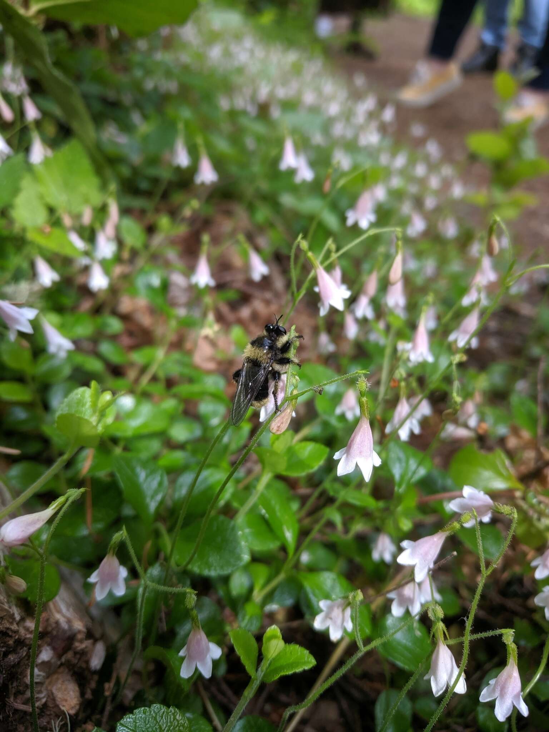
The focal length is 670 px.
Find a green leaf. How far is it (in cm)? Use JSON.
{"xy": [213, 547], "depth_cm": 11.2}
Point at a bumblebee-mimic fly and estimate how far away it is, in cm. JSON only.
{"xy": [261, 370], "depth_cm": 10.8}
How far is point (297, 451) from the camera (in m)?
0.125
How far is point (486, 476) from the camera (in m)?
0.141
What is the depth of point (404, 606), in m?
0.115
